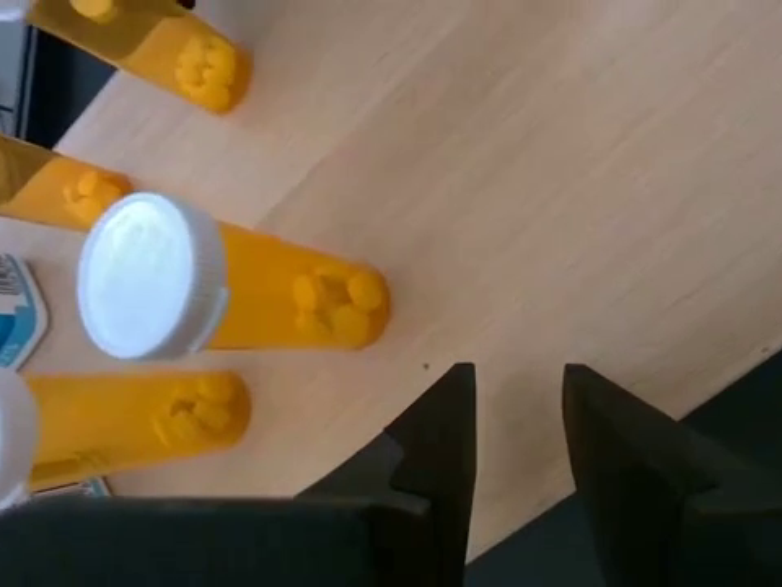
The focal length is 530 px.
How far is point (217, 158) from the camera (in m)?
0.161
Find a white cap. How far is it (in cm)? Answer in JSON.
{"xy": [153, 263], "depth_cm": 7.9}
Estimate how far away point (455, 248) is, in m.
0.128
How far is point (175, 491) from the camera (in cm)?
15.4
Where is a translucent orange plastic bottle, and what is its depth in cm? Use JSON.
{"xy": [8, 178], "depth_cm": 14.3}
